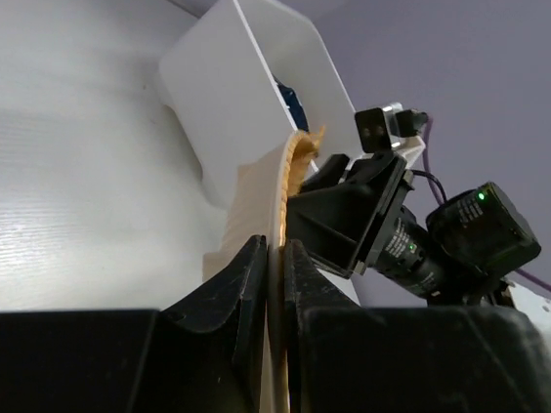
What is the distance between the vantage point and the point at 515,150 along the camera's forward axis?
2.287ft

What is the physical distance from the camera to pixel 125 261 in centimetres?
38.0

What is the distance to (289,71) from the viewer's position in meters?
0.74

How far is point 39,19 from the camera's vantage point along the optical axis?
40.0cm

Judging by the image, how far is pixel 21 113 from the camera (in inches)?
13.61

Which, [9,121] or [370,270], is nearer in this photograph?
[9,121]

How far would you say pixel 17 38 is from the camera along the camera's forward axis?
369 millimetres

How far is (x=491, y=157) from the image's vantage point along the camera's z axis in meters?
0.72

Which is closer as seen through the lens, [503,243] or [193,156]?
[503,243]

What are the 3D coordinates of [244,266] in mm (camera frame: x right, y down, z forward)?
(-9, 17, 110)

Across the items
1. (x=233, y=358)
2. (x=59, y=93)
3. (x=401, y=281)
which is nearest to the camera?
(x=233, y=358)

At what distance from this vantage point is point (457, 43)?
739 millimetres

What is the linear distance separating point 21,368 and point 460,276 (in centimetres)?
35.1

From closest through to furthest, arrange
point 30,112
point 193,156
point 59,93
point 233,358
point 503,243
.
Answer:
point 233,358 → point 503,243 → point 30,112 → point 59,93 → point 193,156

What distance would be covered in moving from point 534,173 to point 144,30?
2.318 ft

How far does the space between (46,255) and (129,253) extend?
81 mm

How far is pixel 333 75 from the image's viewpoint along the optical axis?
71.2cm

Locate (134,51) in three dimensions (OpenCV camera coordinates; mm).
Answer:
(-187, -206, 509)

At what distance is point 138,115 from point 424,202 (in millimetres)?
579

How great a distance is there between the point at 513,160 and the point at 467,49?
0.24 metres

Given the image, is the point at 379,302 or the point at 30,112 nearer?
the point at 30,112

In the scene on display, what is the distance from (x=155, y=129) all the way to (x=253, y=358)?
0.44 meters

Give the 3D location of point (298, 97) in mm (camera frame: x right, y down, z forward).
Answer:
(45, -214, 745)
